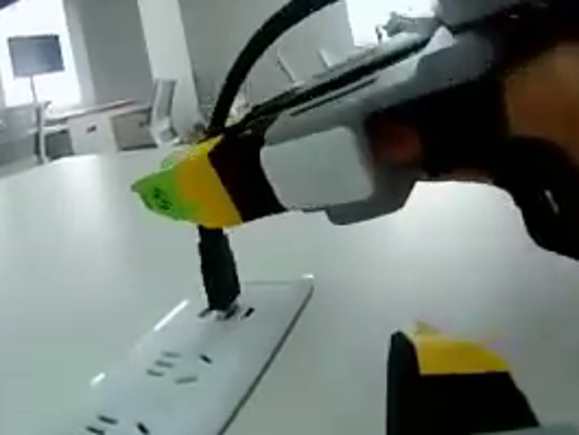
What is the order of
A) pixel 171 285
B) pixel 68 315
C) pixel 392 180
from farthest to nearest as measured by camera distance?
pixel 171 285
pixel 68 315
pixel 392 180

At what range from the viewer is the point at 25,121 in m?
2.141

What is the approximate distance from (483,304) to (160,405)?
135 millimetres

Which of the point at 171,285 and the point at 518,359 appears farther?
the point at 171,285

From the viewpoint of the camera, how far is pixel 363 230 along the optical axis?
11.63 inches

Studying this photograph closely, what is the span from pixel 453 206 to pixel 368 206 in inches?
7.04

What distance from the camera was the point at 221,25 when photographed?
495.1 centimetres

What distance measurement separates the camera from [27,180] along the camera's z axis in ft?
2.235

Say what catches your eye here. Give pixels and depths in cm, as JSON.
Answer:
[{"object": "power strip", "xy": [134, 416], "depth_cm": 14.9}, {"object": "plug", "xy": [215, 272], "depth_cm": 19.8}]

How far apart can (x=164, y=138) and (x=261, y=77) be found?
5.926 feet

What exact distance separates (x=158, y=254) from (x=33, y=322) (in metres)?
0.105

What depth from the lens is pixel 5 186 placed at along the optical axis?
64.9cm

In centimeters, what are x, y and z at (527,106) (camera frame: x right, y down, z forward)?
(6.1, -2.3, 10.3)

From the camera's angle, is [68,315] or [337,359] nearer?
[337,359]

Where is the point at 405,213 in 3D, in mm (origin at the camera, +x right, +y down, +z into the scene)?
(79, 0, 309)

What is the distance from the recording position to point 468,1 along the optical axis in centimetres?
9.6

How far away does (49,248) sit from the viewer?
1.109ft

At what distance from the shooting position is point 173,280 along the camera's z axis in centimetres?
26.3
